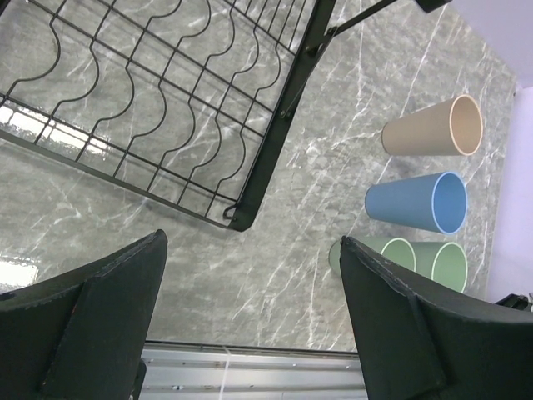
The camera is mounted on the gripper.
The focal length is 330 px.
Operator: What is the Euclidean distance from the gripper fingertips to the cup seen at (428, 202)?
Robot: Looks like 35.8 centimetres.
